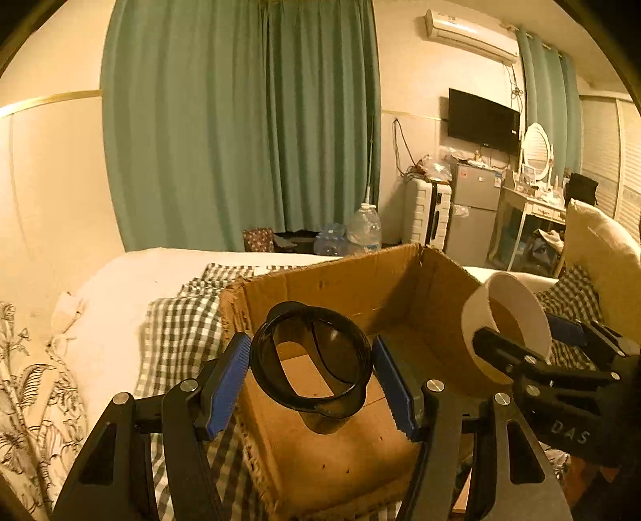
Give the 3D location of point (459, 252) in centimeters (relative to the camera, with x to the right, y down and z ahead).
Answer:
(108.4, -15.3, 157.5)

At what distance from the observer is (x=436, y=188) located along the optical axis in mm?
1375

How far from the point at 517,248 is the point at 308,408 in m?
2.056

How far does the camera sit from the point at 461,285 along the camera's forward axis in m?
0.255

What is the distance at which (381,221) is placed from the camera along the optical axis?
6.232ft

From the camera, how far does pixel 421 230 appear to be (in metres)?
1.531

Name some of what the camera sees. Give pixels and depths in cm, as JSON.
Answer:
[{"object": "bed", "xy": [132, 273], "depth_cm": 53.1}, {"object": "dark cup", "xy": [316, 405], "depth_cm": 10.2}, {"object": "green curtain", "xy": [240, 120], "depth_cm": 124.6}]

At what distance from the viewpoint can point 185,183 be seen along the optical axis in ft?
2.913

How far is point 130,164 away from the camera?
585 mm

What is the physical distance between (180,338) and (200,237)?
845 millimetres

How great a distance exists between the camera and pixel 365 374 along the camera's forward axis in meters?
0.108

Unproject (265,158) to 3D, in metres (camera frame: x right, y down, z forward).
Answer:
(-0.347, -0.856, 1.662)

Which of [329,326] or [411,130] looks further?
[411,130]

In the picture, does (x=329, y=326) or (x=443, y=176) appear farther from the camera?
(x=443, y=176)

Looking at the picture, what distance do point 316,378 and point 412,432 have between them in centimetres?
24.6

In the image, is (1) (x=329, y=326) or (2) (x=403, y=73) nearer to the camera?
(1) (x=329, y=326)

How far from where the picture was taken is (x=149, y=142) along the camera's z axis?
642mm

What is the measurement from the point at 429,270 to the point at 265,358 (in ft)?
0.879
